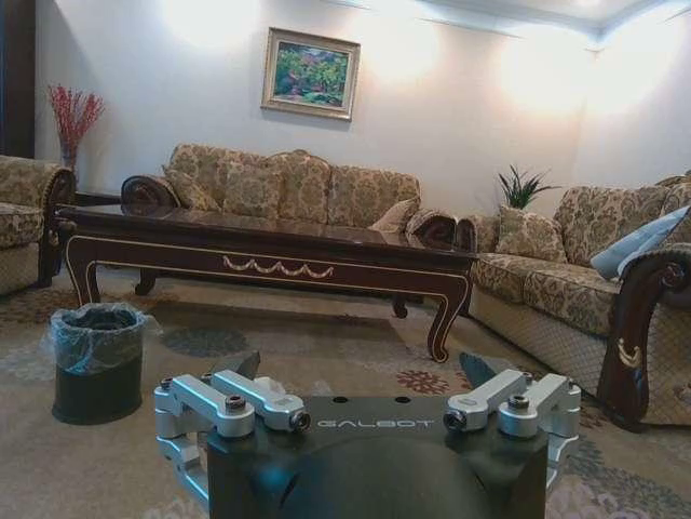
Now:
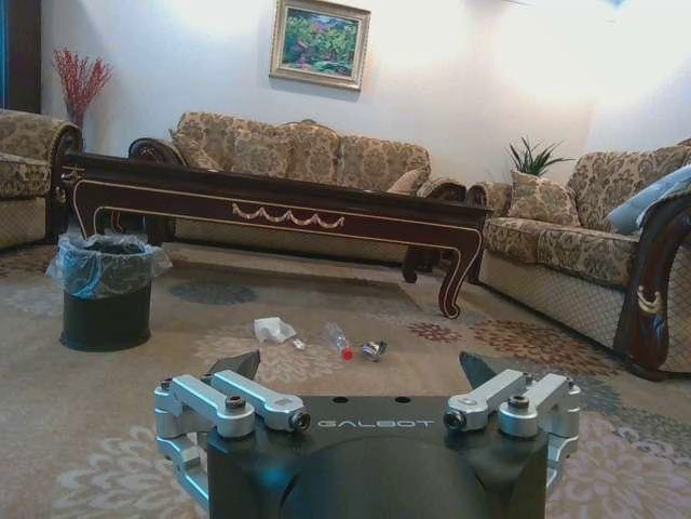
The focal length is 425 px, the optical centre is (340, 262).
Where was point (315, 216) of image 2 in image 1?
[305, 267]
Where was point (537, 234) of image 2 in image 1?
[523, 275]
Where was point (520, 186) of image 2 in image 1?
[508, 221]
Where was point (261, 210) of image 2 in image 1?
[252, 261]
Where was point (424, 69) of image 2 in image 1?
[414, 99]
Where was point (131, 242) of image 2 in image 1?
[122, 308]
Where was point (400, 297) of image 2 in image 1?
[389, 338]
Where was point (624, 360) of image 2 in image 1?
[607, 409]
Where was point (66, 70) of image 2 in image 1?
[59, 105]
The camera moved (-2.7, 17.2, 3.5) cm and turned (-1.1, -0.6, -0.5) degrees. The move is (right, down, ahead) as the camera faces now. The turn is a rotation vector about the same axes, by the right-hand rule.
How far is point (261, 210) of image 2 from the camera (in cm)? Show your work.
In image 1: (252, 261)
Lens distortion: small
Corrected for the turn = (252, 261) rotated by (1.1, 0.6, 0.5) degrees = (257, 252)
Parallax in y = 252 - 210 = 42 px
Pixels from centre = 252 - 262 = -10 px
Depth = (focal length * move down - pixels from centre * move ahead) / parallax = (425 * 17.2 - (-10) * 3.5) / 42 = (7310 - (-35)) / 42 = 7345 / 42 = 174.9 cm
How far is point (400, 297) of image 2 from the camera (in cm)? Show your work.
In image 1: (389, 338)
Lens distortion: small
Corrected for the turn = (389, 338) rotated by (1.1, 0.6, 0.5) degrees = (393, 330)
Parallax in y = 330 - 297 = 33 px
Pixels from centre = 330 - 262 = 68 px
Depth = (focal length * move down - pixels from centre * move ahead) / parallax = (425 * 17.2 - 68 * 3.5) / 33 = (7310 - 238) / 33 = 7072 / 33 = 214.3 cm
